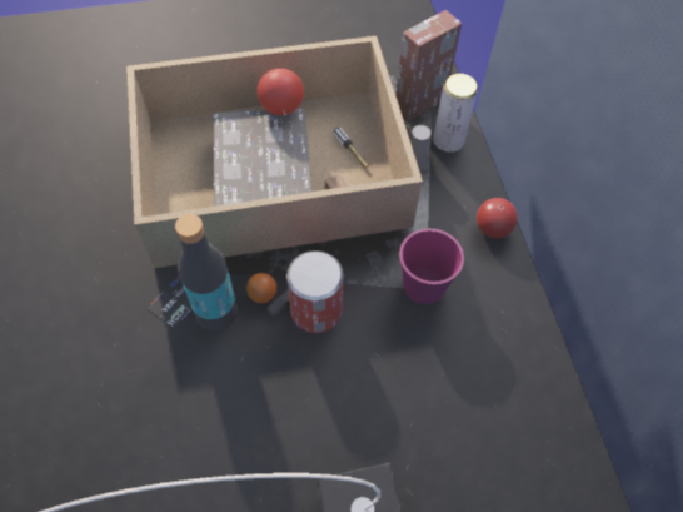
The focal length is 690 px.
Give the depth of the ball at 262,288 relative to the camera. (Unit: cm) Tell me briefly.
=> Roughly 97.0 cm.
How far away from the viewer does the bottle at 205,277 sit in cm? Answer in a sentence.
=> The depth is 85.4 cm.
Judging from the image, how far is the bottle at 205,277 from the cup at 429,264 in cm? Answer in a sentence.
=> The distance is about 34.6 cm.
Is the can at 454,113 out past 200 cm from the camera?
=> no
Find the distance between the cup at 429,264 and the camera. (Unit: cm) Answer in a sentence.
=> It's 102.4 cm away.
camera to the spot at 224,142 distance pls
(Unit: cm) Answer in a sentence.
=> The spot at 224,142 sits about 107.2 cm away.
